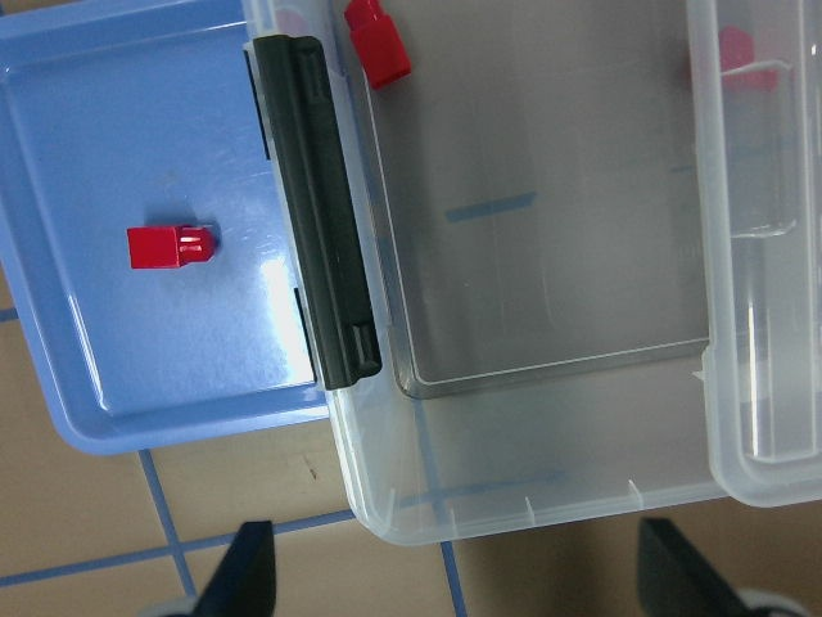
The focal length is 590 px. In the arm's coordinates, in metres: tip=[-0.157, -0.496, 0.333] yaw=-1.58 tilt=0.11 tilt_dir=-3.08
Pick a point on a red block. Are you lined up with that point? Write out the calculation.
Red block: at (156, 247)
Going straight down, the gripper lands at: (426, 295)
Offset right in the image ~ -0.202 m
Offset up in the image ~ 0.044 m
Image right, in the arm's axes = (cos(yaw), sin(yaw)) = (cos(-1.58), sin(-1.58)) = (-0.009, -1.000)
Image up, in the arm's axes = (-sin(yaw), cos(yaw)) = (1.000, -0.009)
Move = offset right * image right + offset up * image up = -0.202 * (-0.009, -1.000) + 0.044 * (1.000, -0.009) = (0.046, 0.202) m
Goal = tip + move = (-0.157, -0.496) + (0.046, 0.202) = (-0.111, -0.294) m
Distance to move = sqrt(0.046**2 + 0.202**2) = 0.207 m
Lined up (within 0.02 m)? 0.207 >= 0.02, so no
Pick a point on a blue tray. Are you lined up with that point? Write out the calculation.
Blue tray: at (130, 129)
Going straight down, the gripper lands at: (426, 295)
Offset right in the image ~ -0.226 m
Offset up in the image ~ 0.132 m
Image right, in the arm's axes = (cos(yaw), sin(yaw)) = (cos(-1.58), sin(-1.58)) = (-0.009, -1.000)
Image up, in the arm's axes = (-sin(yaw), cos(yaw)) = (1.000, -0.009)
Move = offset right * image right + offset up * image up = -0.226 * (-0.009, -1.000) + 0.132 * (1.000, -0.009) = (0.134, 0.225) m
Goal = tip + move = (-0.157, -0.496) + (0.134, 0.225) = (-0.023, -0.271) m
Distance to move = sqrt(0.134**2 + 0.225**2) = 0.262 m
Lined up (within 0.02 m)? 0.262 >= 0.02, so no
